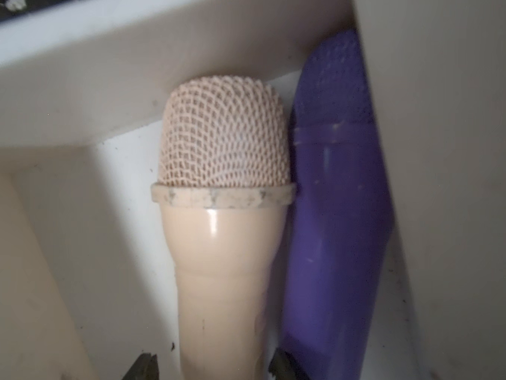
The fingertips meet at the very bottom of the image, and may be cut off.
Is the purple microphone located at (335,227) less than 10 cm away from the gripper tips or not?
Yes

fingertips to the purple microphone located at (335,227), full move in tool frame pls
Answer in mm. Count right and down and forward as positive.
34, -49, 12

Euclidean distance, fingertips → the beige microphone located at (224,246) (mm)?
48

